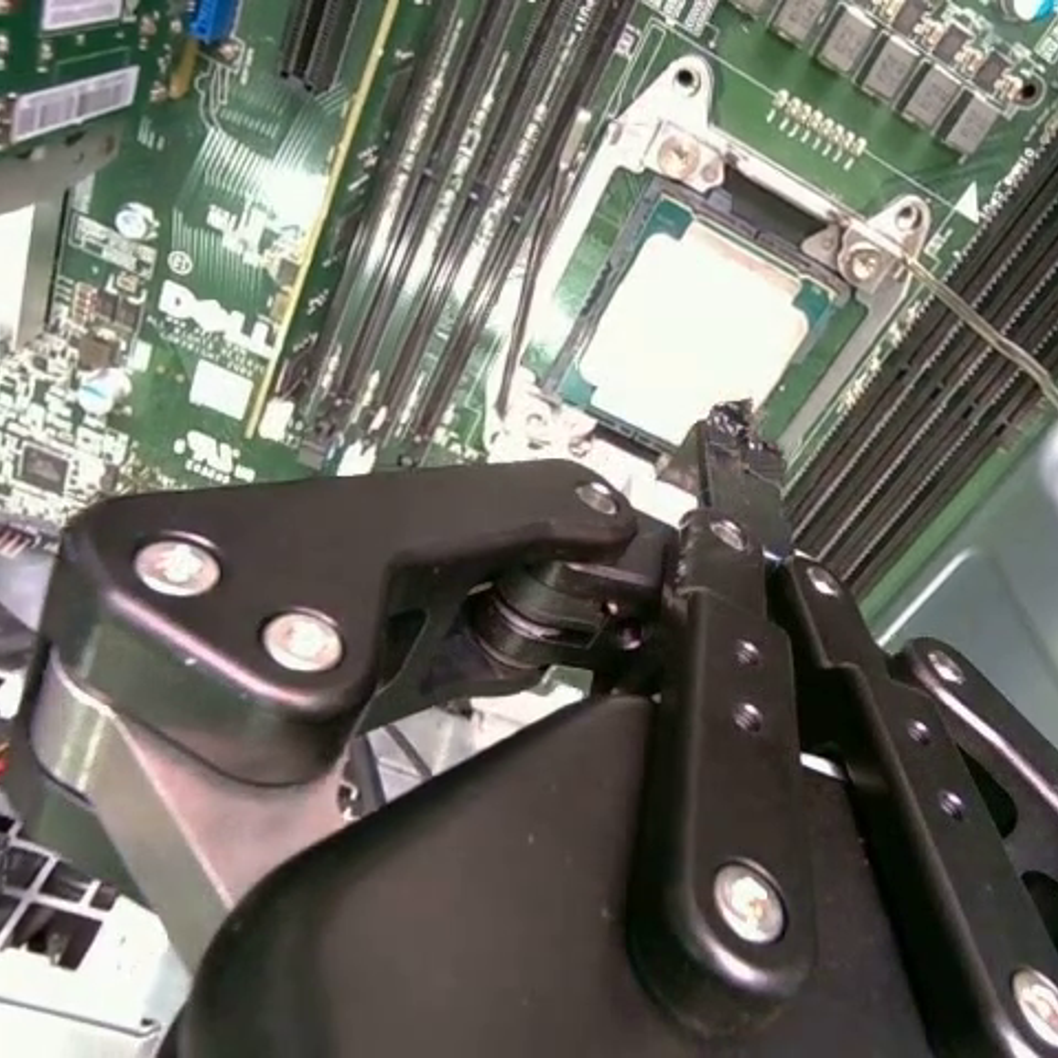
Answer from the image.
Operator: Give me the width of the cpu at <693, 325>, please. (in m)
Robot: approx. 0.042 metres
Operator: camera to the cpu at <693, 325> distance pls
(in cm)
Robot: approx. 19.7 centimetres
